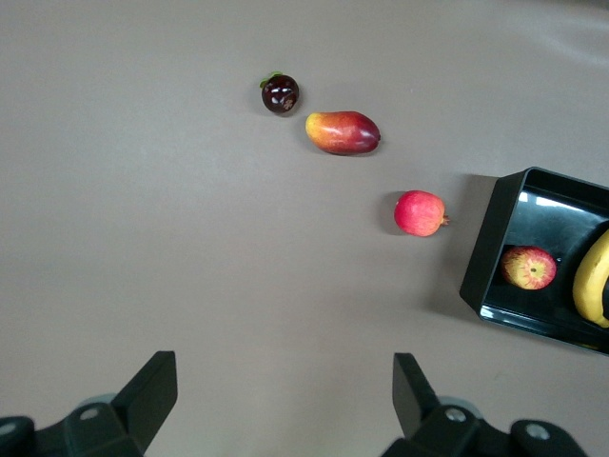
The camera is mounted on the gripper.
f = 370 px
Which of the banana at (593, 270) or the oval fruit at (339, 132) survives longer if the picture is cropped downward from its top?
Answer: The banana.
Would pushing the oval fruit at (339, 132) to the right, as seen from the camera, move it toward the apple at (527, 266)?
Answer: Yes.
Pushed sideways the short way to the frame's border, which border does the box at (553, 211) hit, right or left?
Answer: Right.
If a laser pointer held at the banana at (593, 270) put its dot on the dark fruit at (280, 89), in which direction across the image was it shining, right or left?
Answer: Left.
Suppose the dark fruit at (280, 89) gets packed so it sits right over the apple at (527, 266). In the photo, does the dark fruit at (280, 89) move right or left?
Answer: Right.
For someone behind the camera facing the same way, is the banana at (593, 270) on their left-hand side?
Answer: No.
